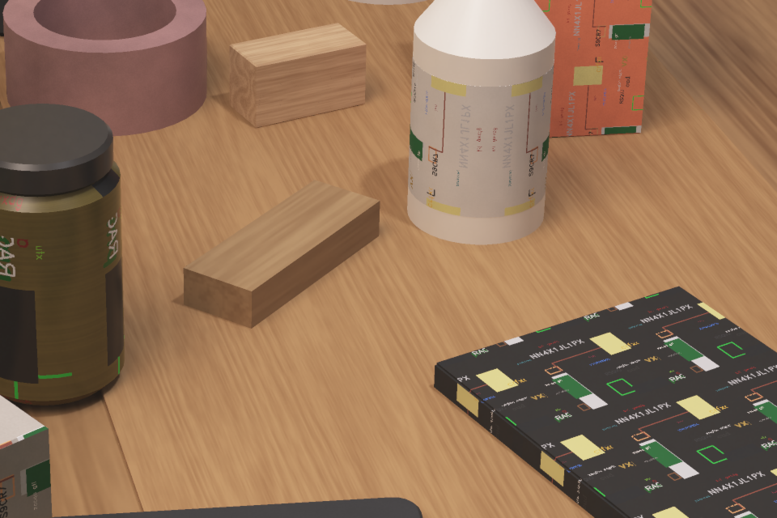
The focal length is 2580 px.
distance from camera to the block at (297, 74)?

1.36 m

Roughly how far is the jar at (59, 255) from the block at (297, 74) in the actual scene?

0.31 m

Tell me the distance from the viewpoint to the point at (441, 65).

1.22 m

